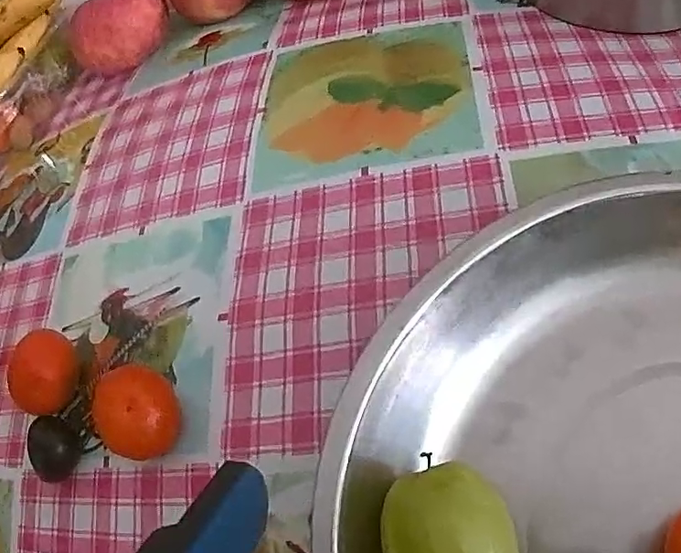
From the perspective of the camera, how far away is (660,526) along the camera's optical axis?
0.466 feet

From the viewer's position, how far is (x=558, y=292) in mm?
186

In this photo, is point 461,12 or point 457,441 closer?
point 457,441

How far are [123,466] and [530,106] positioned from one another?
244mm

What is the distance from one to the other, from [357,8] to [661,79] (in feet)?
0.64

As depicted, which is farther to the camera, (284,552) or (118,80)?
(118,80)

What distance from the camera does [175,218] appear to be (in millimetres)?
281

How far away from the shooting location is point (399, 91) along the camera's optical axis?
27.7 cm

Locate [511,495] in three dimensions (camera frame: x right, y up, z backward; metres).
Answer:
(0.052, -0.071, -0.164)

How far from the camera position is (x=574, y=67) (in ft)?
0.83

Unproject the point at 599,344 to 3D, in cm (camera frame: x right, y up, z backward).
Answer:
(8.9, -2.3, -17.9)

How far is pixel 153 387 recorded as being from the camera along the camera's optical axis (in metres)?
0.20

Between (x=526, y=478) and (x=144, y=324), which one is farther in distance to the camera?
(x=144, y=324)

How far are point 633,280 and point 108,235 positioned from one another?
0.856 ft

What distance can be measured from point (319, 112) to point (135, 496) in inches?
7.95

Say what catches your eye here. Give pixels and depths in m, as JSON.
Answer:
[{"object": "dark plum", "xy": [53, 447], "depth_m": 0.212}]

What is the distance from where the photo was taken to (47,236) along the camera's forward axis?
31.5 cm

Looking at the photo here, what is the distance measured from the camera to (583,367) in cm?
17.7
